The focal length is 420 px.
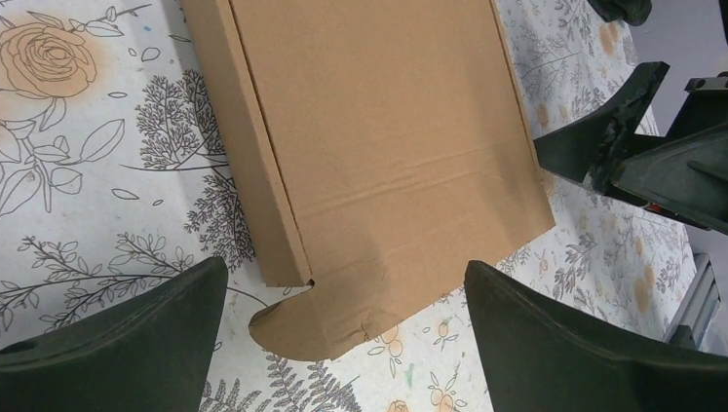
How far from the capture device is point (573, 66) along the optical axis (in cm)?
43.7

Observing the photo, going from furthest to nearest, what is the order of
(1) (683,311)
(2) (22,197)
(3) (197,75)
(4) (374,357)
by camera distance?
(1) (683,311)
(4) (374,357)
(3) (197,75)
(2) (22,197)

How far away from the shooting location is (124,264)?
0.143 meters

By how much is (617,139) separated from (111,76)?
318 mm

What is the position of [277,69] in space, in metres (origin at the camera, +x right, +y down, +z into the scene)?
(-0.033, -0.052, 0.159)

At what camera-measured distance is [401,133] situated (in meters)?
0.199

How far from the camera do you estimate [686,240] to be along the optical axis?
0.602 meters

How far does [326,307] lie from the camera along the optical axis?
15.6 cm

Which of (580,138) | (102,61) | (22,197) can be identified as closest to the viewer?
(22,197)

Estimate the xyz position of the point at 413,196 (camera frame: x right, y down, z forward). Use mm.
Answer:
(23, -4, 197)

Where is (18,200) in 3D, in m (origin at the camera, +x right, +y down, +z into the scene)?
(-0.108, -0.002, 0.127)

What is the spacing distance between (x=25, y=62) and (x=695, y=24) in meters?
0.747

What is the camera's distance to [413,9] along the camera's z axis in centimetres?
22.2

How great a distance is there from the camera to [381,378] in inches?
8.19

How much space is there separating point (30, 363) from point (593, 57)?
556 millimetres

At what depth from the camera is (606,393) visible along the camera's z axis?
0.225 ft

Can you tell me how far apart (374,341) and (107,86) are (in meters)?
0.160

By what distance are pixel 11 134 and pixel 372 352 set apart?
16.9 centimetres

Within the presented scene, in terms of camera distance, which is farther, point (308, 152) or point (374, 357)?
point (374, 357)

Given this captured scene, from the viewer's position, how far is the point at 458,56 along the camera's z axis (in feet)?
0.795

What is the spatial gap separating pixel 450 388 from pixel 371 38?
193 mm

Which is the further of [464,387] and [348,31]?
[464,387]

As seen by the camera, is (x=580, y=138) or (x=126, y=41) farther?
(x=580, y=138)
